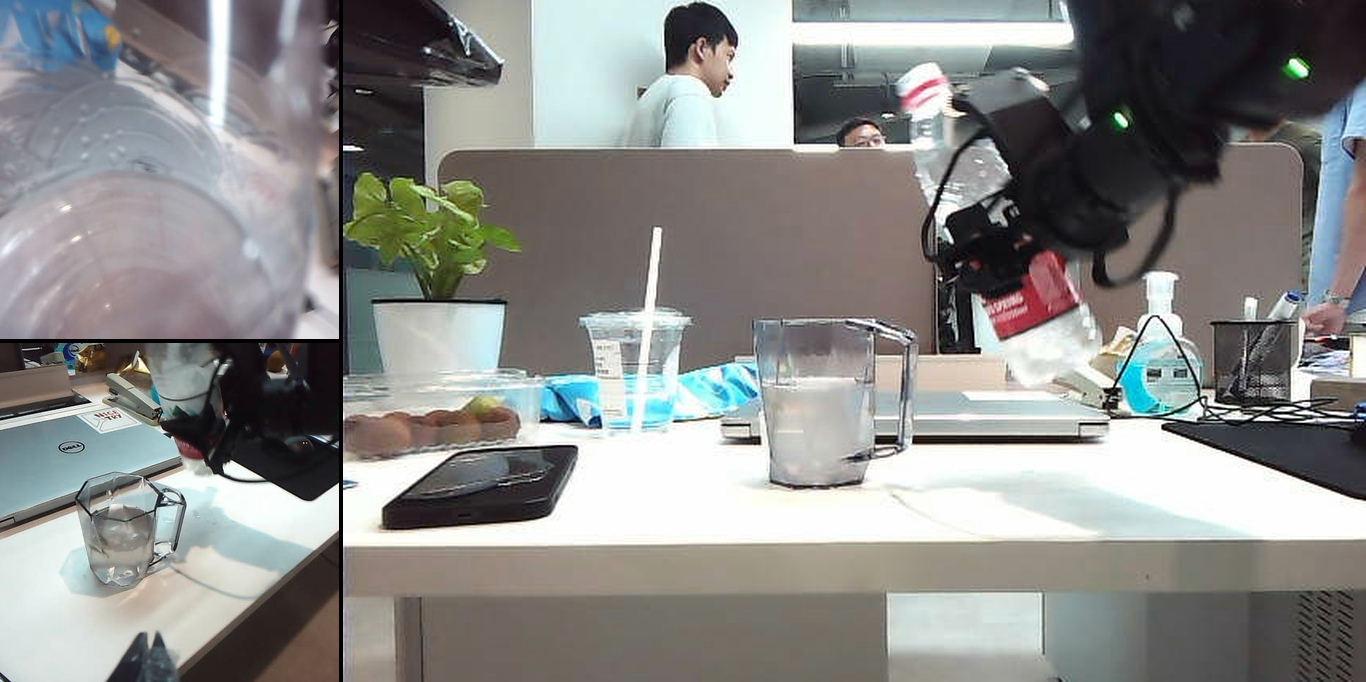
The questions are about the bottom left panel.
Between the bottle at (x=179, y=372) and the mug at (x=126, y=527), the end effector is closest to the mug.
